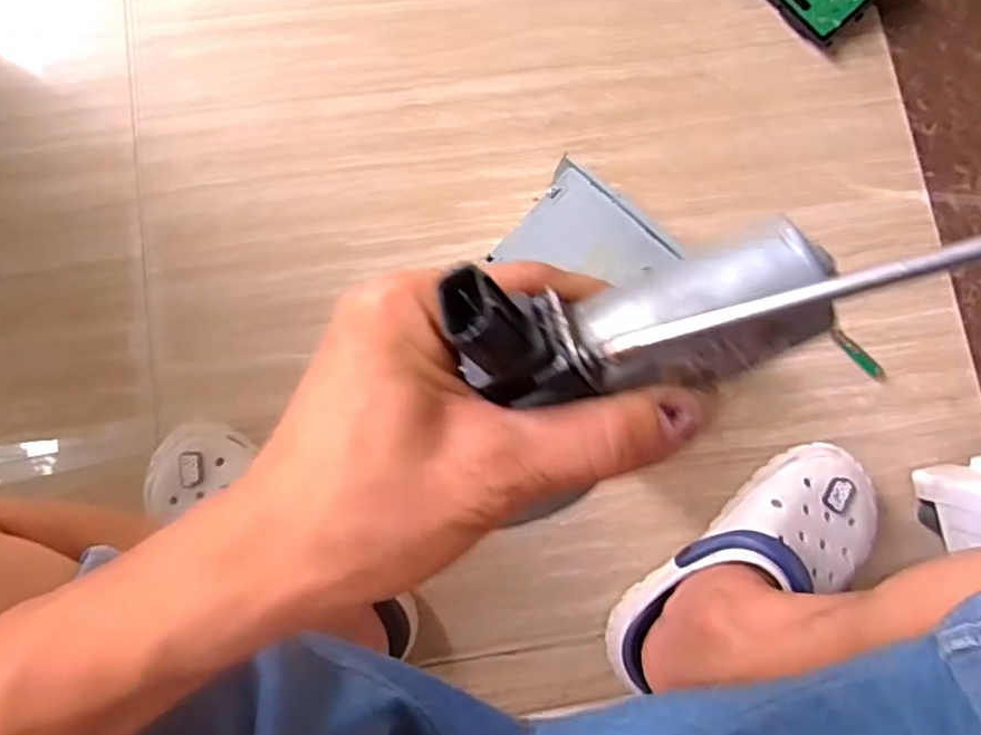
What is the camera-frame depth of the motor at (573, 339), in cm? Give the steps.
Edge pixels: (442, 321), (835, 274)
Physical span parallel to the image plane ≈ 10.4 cm
Apparent span = √((835 − 442)² + (321 − 274)²) = 396 px
Focal length ≈ 670 px
Depth = focal length × physical span / apparent span = 670 × 10.4 / 396 = 17.6 cm
